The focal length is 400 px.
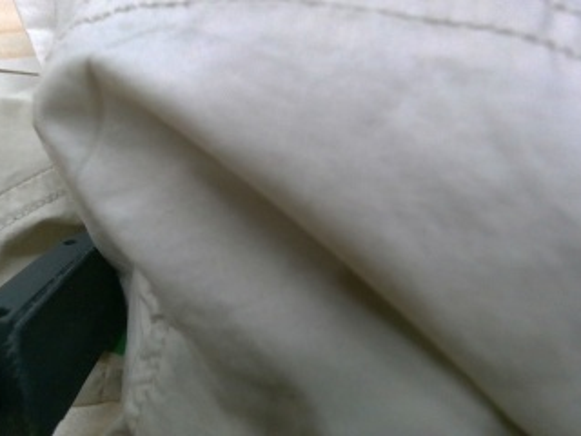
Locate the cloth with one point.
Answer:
(344, 198)

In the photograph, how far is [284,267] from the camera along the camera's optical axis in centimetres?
5.9

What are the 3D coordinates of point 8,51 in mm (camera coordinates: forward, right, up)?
(141, -108, 64)

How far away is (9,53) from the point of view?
0.464ft

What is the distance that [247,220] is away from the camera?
0.059m

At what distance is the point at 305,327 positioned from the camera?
5.8 centimetres

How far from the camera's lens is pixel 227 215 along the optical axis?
5.9 cm

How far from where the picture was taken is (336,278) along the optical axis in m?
0.060

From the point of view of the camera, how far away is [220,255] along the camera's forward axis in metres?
0.058

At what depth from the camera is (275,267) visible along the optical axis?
5.9cm

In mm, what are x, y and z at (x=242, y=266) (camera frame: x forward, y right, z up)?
(58, -7, -7)
